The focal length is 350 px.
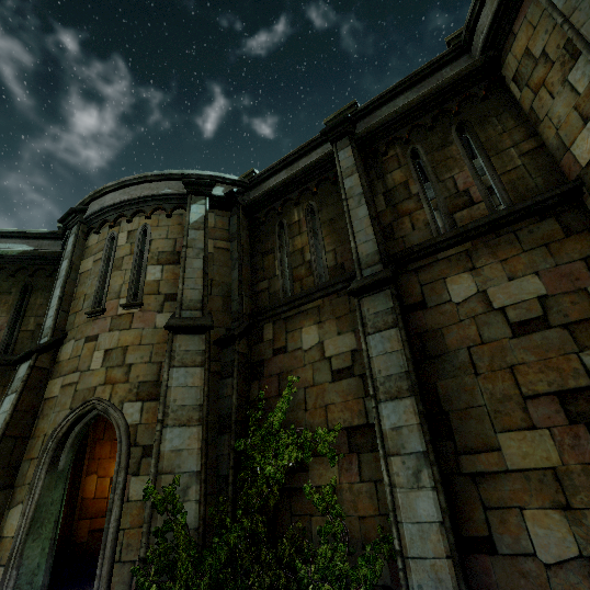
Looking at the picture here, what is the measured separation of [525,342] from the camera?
17.0 ft

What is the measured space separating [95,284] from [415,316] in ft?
25.7

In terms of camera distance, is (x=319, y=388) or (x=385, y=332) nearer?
(x=385, y=332)

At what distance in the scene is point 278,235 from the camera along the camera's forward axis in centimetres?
938

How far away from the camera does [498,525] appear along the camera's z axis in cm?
449

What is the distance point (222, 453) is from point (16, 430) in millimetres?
4565

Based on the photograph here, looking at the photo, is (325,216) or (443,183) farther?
(325,216)

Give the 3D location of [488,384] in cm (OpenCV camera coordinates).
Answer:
(281, 130, 522)

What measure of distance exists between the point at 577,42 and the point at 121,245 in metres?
10.0

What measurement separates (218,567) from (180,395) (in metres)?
2.84

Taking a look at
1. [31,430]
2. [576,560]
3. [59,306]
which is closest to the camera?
[576,560]

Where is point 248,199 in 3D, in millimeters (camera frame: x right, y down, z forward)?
(-1420, -2893, 10482)

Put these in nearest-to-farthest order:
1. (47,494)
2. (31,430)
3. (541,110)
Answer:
(541,110) < (47,494) < (31,430)

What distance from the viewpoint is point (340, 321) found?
722 cm

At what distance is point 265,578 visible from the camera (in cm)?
552

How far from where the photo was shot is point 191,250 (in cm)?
892

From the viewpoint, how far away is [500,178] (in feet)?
21.2

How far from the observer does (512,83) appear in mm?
6905

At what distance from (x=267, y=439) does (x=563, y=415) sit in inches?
182

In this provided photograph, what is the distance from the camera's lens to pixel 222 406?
7352 millimetres

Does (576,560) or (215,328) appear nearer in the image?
(576,560)

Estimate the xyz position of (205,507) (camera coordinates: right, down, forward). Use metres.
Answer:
(-1.49, 3.50, 5.77)

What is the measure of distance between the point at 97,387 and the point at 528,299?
8274mm
